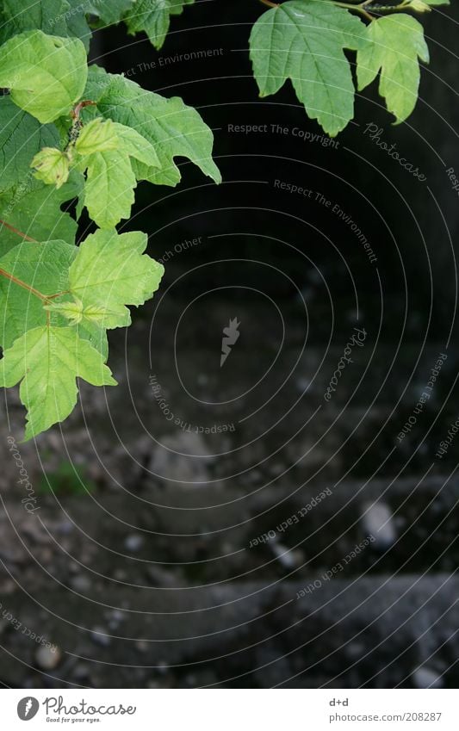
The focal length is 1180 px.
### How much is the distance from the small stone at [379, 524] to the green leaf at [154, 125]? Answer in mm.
approx. 699 millimeters

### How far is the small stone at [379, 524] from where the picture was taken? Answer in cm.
approx. 126.8 centimeters

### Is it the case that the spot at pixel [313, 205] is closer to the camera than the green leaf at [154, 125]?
no

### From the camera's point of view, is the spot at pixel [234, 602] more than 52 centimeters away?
yes

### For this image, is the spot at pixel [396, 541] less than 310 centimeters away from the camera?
yes

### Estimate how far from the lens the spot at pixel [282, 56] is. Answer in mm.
approx. 694 millimeters

